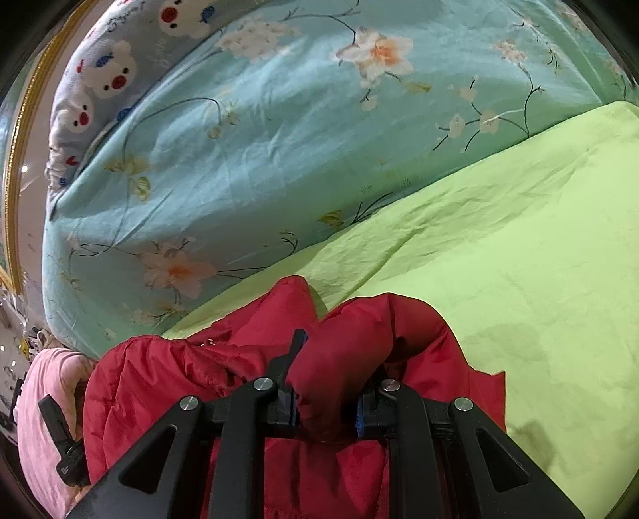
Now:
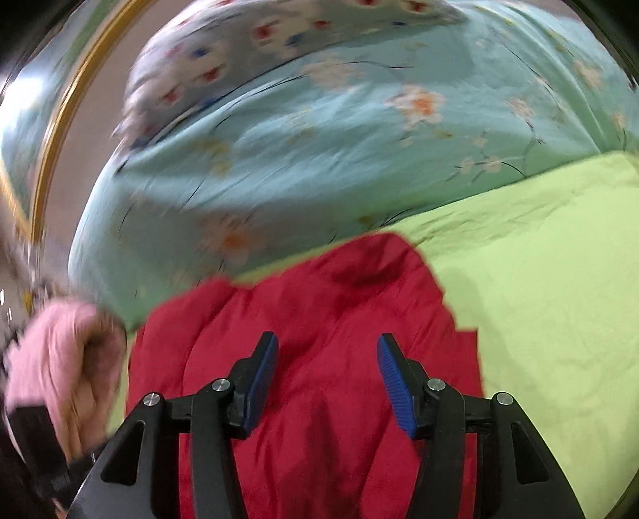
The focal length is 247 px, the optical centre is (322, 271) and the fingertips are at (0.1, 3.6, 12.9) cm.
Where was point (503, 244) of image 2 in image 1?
[520, 226]
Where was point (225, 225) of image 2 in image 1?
[162, 254]
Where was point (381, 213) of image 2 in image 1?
[350, 206]
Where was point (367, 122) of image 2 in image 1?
[309, 86]
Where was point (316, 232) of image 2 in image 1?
[270, 244]
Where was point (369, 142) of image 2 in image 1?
[317, 112]
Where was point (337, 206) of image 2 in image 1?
[287, 207]
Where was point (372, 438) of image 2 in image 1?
out of view
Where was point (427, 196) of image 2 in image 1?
[411, 173]
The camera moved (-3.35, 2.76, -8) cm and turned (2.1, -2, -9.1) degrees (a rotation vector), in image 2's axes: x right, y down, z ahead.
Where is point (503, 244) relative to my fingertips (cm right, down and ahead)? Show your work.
Match in image 1: (520, 226)
Lens distortion: too large to triangulate
Depth by eye ≈ 23.3 cm
Right of the camera ≈ 21.2 cm
Down from the camera ≈ -3.2 cm
Offset = (right, down, depth) − fingertips = (21.2, -3.2, 23.3) − (0.1, 3.6, 12.9) = (21.1, -6.8, 10.4) cm
Between the fingers? no
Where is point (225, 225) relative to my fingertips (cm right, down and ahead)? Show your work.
Match in image 1: (162, 254)
Lens distortion: too large to triangulate
Depth by eye ≈ 33.3 cm
Right of the camera ≈ -14.1 cm
Down from the camera ≈ -6.7 cm
Offset = (right, down, depth) − fingertips = (-14.1, -6.7, 33.3) − (0.1, 3.6, 12.9) = (-14.2, -10.3, 20.4) cm
Between the fingers? no
